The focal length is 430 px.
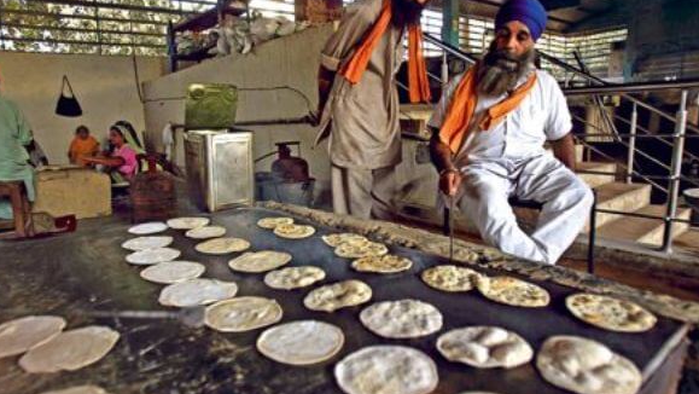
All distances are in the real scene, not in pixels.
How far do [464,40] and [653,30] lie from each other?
494 centimetres

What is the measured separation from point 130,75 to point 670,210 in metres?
8.95

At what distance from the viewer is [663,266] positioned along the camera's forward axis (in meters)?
2.64

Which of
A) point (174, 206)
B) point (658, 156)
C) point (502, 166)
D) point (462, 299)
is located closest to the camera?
point (462, 299)

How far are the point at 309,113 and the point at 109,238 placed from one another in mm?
2487

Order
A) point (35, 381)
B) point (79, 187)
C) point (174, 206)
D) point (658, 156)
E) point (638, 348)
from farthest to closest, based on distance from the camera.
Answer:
point (658, 156) → point (79, 187) → point (174, 206) → point (638, 348) → point (35, 381)

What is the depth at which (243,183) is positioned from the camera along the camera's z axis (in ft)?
10.5

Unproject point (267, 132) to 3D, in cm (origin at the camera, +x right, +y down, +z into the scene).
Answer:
(-102, -79, 514)

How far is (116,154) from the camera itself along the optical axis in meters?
6.23

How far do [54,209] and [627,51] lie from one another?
1470 cm

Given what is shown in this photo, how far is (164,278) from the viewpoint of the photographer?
148cm

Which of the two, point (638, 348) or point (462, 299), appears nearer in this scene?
point (638, 348)

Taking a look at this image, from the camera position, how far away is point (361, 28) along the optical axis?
8.94 feet

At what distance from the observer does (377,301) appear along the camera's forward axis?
4.43 ft

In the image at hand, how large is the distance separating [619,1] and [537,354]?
1520cm

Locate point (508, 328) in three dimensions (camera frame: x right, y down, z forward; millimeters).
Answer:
(428, 357, 1189)

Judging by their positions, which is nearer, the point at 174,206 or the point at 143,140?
the point at 174,206

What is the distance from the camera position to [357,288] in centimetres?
142

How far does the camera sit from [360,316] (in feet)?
4.10

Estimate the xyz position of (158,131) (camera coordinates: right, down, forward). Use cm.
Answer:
(-389, -134, 836)

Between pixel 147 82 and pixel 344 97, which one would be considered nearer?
pixel 344 97

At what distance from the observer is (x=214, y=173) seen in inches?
119

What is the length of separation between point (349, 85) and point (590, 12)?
14.9 m
